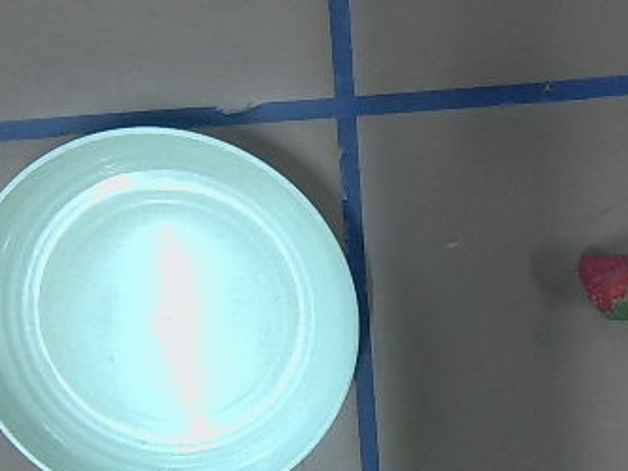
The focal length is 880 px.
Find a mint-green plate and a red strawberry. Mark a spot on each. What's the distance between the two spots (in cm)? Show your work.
Mint-green plate: at (157, 300), depth ≈ 45.4 cm
Red strawberry: at (619, 285), depth ≈ 43.2 cm
Difference in the image plane ≈ 23.1 cm
Depth difference = 45.4 - 43.2 = 2.2 cm
Total distance = sqrt(difference in the image plane^2 + depth difference^2) = sqrt(23.1^2 + 2.2^2) = 23.2 cm
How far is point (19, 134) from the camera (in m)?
0.440
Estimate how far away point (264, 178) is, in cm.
42.6
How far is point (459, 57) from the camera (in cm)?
43.2
